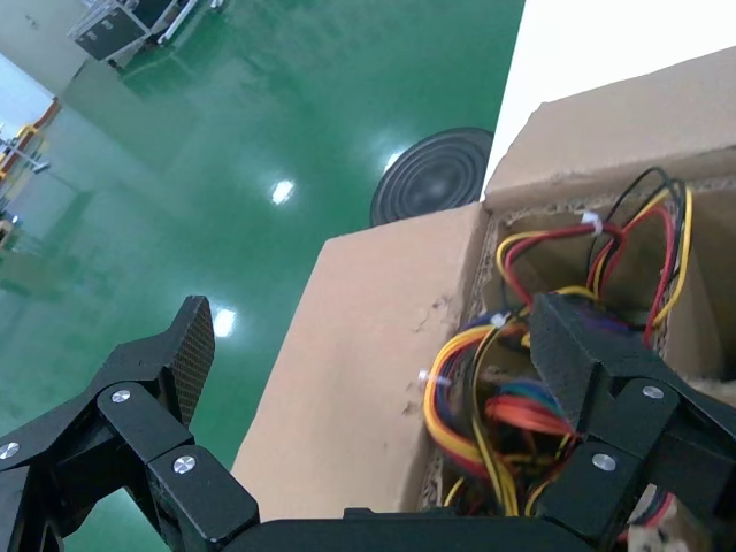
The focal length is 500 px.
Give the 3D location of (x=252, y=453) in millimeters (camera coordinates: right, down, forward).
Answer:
(-68, 104, 288)

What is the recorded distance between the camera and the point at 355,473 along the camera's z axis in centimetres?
23.8

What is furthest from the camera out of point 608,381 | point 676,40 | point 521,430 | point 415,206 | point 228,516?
point 415,206

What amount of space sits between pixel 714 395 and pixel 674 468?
103mm

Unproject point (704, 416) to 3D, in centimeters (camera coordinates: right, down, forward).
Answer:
(6.6, 2.8, 10.2)

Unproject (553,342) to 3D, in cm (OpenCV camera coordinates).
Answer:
(5.2, 1.9, 14.3)

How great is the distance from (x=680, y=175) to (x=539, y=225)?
0.218 ft

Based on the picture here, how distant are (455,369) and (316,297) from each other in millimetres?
133

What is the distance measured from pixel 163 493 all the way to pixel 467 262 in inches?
8.28

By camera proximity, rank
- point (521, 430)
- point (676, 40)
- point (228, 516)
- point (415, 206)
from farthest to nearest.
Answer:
point (415, 206), point (676, 40), point (521, 430), point (228, 516)

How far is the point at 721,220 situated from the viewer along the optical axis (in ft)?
0.776

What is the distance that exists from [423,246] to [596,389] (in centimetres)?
18.1

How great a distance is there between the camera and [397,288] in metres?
0.290

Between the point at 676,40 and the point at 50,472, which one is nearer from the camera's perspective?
the point at 50,472

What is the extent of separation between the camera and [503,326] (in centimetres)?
21.9

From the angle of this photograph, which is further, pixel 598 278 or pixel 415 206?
pixel 415 206

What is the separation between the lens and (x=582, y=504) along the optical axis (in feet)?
0.256

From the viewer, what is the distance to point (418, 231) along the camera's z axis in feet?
1.000

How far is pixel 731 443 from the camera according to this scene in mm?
96

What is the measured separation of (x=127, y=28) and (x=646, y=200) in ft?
19.058

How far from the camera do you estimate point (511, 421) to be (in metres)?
0.212

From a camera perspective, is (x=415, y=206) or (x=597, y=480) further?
(x=415, y=206)

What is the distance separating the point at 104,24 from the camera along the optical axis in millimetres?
4912
